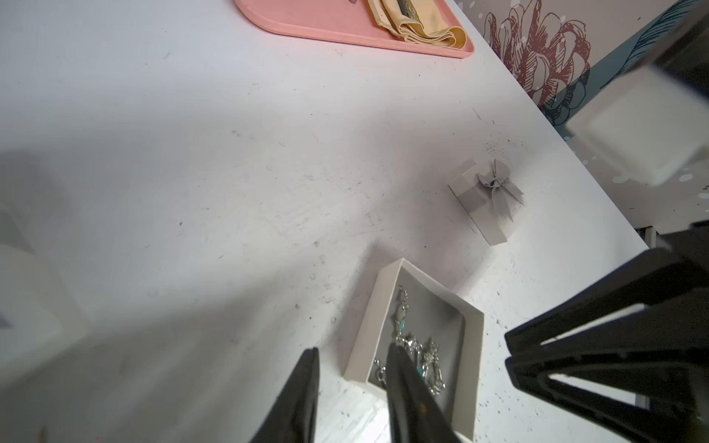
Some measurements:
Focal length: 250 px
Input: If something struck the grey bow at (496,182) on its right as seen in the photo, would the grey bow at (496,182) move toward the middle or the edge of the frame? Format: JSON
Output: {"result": "the middle"}
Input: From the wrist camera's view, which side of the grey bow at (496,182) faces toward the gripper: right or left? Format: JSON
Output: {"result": "left"}
